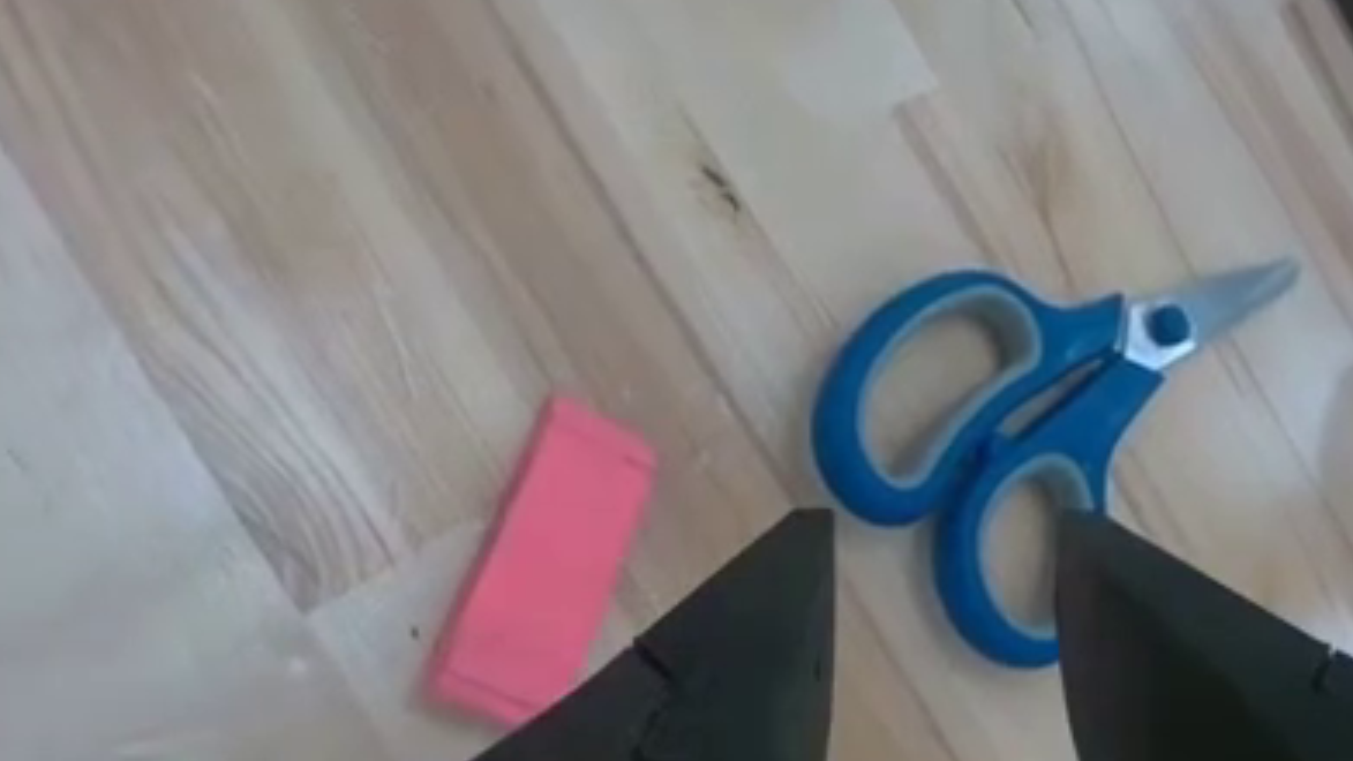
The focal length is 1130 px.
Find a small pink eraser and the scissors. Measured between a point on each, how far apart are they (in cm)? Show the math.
Small pink eraser: pixel (541, 586), depth ≈ 16.3 cm
Scissors: pixel (1102, 347), depth ≈ 25.3 cm
Offset in the image plane ≈ 10.9 cm
Depth offset = 25.3 - 16.3 = 9.0 cm
Total distance = √(offset in the image plane² + depth offset²) = √(10.9² + 9.0²) = 14.1 cm
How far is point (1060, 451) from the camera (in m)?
0.23
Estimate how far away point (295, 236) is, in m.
0.16
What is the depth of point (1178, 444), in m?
0.27
